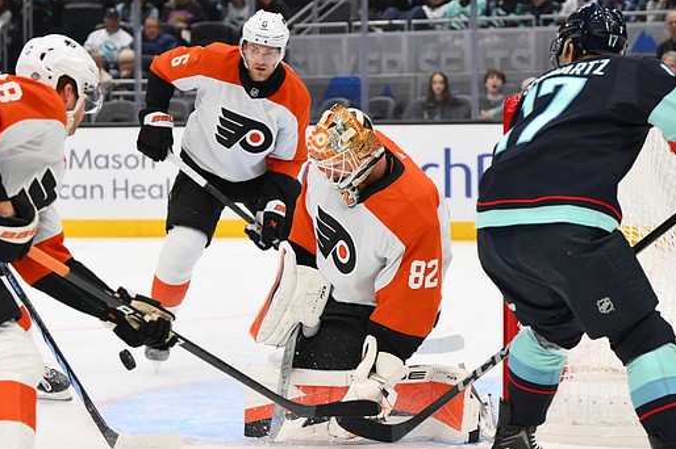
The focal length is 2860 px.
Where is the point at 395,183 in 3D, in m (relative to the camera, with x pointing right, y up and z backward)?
(0.14, 0.10, -6.85)

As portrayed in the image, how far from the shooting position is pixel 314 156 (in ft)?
21.9

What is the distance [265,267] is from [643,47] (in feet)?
9.46

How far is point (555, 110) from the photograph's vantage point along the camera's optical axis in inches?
215

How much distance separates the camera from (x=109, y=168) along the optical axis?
16.8 meters

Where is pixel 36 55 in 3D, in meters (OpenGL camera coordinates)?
(-0.59, 0.33, -5.59)

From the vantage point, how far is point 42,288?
5.76 metres

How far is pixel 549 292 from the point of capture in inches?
221

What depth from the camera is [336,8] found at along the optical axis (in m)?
17.2

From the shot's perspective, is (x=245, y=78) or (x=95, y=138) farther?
(x=95, y=138)

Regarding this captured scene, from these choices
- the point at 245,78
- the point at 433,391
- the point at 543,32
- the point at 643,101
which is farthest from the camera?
the point at 543,32

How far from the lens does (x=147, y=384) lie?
8511 mm

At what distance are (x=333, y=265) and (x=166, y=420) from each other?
0.70m

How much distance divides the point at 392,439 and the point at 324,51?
10.3 m

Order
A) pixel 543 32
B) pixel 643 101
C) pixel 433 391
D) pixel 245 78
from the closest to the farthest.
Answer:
pixel 643 101, pixel 433 391, pixel 245 78, pixel 543 32

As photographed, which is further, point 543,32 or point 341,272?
point 543,32

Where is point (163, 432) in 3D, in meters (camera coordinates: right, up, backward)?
(-0.43, -0.52, -7.10)

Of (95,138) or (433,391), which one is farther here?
(95,138)

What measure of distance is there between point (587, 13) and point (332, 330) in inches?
64.4

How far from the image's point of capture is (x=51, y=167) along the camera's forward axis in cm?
557

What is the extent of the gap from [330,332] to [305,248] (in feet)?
0.83

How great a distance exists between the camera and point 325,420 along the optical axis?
22.3 ft

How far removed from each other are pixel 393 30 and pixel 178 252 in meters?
7.92
